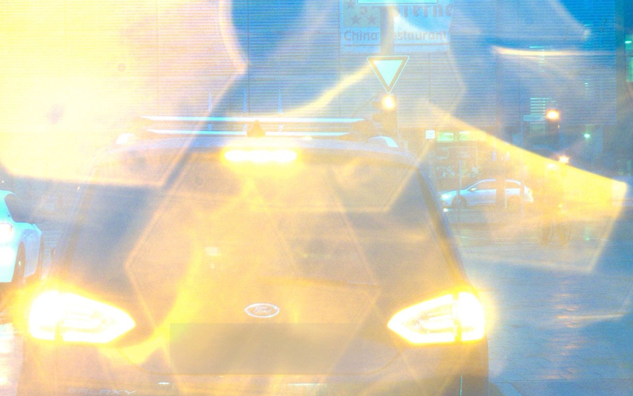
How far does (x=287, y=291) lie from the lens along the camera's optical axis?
4734mm

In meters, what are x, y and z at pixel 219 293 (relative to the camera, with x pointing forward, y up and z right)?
(4.70, -0.32, -0.33)

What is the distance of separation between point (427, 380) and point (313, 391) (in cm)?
39

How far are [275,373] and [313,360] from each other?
0.46 feet

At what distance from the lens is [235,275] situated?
4725 millimetres

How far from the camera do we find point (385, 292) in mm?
4720

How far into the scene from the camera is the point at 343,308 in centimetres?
471

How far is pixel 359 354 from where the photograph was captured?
15.4 feet

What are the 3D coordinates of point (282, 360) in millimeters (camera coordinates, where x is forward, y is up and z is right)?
(4716, -553, -117)

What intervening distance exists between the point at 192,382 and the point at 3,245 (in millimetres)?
13618

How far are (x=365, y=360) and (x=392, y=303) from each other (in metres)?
0.21

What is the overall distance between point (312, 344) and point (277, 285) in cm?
24

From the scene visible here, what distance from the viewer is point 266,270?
4744mm

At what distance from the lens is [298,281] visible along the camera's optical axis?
4718mm

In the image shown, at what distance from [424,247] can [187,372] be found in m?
0.93

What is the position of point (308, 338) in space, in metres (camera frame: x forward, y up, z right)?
(4.72, -0.48, -0.03)

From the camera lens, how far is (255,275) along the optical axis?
15.4 feet

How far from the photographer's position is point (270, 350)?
15.5 feet
